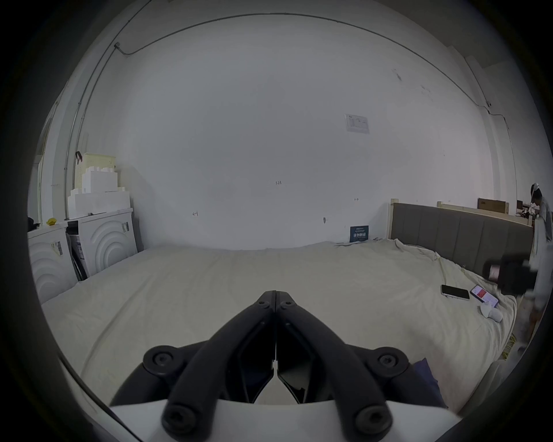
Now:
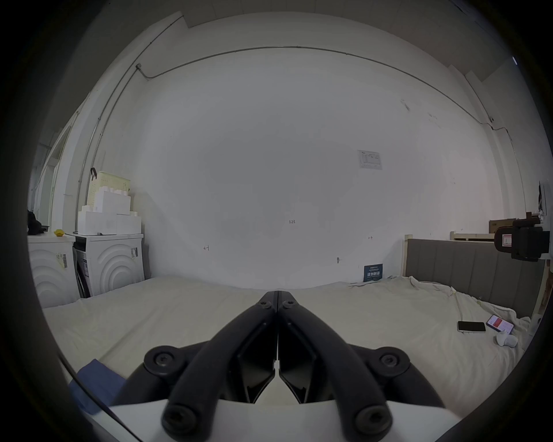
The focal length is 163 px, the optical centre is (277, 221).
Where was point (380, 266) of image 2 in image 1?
[366, 227]
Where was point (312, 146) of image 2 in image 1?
[298, 108]
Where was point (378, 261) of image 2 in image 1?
[364, 222]
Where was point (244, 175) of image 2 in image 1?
[229, 139]
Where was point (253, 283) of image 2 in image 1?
[242, 245]
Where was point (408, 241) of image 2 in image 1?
[394, 205]
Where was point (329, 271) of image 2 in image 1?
[316, 231]
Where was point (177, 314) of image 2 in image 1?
[171, 279]
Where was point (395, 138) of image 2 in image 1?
[384, 105]
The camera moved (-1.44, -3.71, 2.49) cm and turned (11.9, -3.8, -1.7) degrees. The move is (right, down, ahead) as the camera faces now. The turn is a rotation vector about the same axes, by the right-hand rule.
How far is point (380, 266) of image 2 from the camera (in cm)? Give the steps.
In image 1: (366, 227)
Lens distortion: too large to triangulate
Depth ≈ 110.5 cm
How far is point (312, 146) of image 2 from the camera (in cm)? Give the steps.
In image 1: (298, 108)
Lens distortion: too large to triangulate
Depth ≈ 117.6 cm
